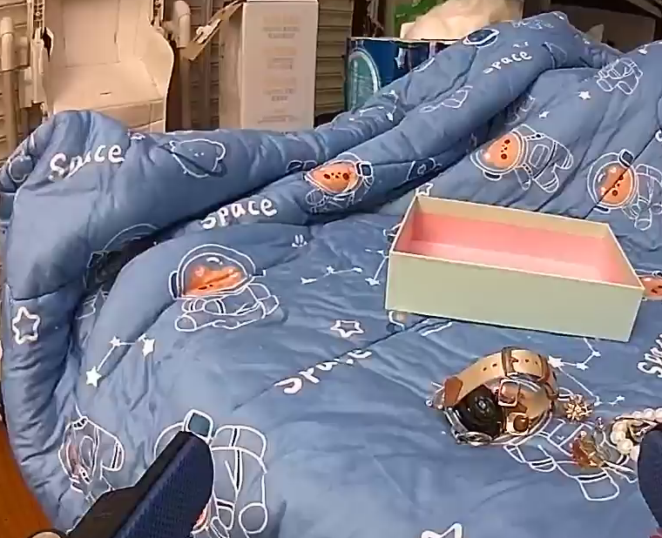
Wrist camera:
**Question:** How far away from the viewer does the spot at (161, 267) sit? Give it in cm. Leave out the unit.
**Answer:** 41.3

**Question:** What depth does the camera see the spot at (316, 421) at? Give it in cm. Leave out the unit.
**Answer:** 28.5

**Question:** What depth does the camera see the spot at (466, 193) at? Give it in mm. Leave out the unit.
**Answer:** 589

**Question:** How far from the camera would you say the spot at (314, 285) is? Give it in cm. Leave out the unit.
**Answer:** 43.4

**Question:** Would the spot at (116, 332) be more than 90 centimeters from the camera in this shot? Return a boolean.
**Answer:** False

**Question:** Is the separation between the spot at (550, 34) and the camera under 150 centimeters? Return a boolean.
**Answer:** True

